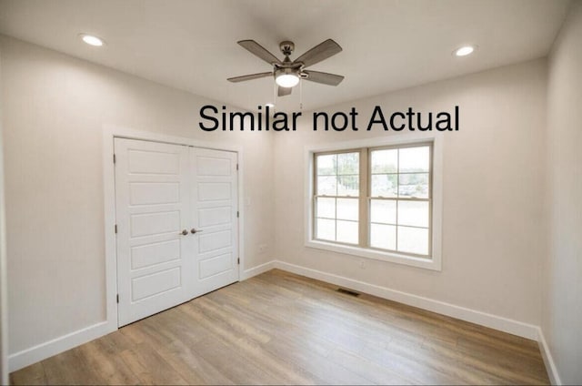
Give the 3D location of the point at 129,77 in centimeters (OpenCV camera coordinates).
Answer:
(-177, -126, 266)

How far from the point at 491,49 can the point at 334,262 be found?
3063 millimetres

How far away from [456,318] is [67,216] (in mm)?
4170

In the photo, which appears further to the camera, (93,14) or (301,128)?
(301,128)

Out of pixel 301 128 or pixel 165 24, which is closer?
pixel 165 24

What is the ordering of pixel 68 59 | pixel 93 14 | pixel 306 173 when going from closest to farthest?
pixel 93 14 → pixel 68 59 → pixel 306 173

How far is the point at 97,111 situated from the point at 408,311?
406 cm

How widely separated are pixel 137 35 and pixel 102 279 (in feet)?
7.66

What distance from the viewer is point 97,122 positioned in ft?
8.02

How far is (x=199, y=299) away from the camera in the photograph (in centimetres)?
326

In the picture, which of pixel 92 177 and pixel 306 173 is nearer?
pixel 92 177

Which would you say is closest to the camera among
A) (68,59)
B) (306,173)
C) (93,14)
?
(93,14)

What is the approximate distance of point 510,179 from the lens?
246 cm

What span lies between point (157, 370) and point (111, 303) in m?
0.99

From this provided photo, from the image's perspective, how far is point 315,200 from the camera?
4.14 m

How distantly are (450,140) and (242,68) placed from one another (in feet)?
8.03

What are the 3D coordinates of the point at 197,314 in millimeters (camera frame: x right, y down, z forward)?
(-1105, 1439, 2877)

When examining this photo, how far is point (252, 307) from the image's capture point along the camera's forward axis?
3.02 m

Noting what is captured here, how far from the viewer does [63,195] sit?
224cm

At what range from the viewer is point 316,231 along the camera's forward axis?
414cm

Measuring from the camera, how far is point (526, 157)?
2.38 m

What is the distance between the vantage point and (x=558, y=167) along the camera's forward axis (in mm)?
1883

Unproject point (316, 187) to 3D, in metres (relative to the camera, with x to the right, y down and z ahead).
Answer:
(0.44, -0.08, 4.12)
